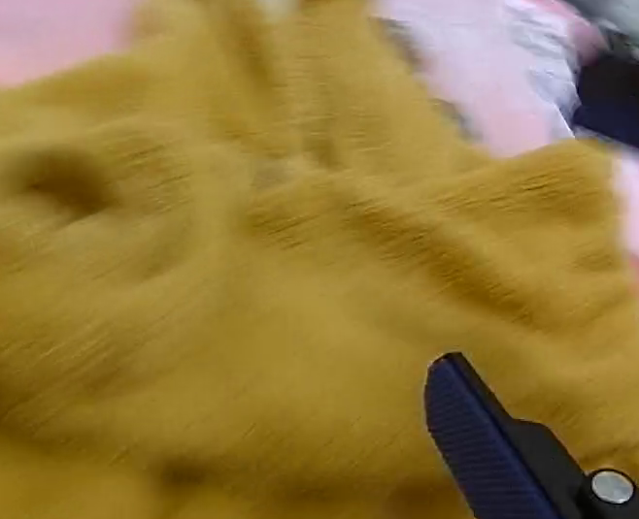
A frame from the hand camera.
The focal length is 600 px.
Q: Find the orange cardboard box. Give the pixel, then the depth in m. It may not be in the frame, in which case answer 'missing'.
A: missing
